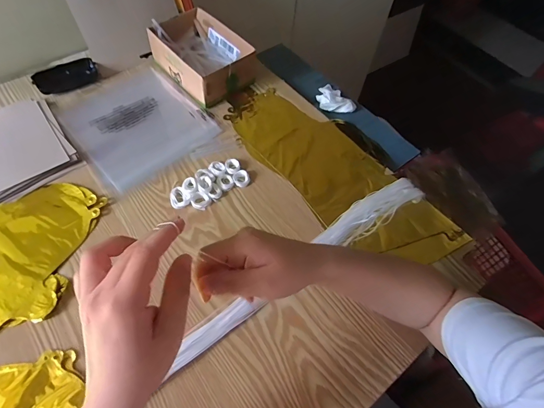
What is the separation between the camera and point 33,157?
1.744 feet

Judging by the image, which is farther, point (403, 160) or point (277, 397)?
point (403, 160)

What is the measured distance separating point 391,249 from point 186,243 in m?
0.302

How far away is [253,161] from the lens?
0.571 meters

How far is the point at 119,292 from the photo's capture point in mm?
207

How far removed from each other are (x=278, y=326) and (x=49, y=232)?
0.348 metres

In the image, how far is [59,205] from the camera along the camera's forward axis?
0.492 meters

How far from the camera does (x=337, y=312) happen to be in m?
0.449

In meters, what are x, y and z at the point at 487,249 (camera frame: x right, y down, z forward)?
(0.577, 0.121, 0.925)

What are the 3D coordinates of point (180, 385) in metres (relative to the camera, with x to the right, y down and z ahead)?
(-0.107, 0.210, 0.389)

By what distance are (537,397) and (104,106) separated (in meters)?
0.694

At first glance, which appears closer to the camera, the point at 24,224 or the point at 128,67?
the point at 24,224

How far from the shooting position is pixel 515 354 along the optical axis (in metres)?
0.288

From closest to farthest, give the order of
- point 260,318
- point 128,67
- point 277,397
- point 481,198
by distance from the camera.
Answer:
point 277,397, point 260,318, point 128,67, point 481,198

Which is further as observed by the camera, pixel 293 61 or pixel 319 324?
pixel 293 61

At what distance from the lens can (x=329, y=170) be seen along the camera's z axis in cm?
55.9

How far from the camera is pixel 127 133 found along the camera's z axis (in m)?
0.585

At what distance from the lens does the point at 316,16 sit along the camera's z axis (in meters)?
1.496

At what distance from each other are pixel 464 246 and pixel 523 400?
29.7 centimetres

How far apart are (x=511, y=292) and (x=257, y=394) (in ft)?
2.753

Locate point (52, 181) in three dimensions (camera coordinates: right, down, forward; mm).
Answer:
(-341, -35, 513)

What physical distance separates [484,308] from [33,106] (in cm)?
73.4

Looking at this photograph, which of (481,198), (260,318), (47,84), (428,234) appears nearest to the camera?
(260,318)
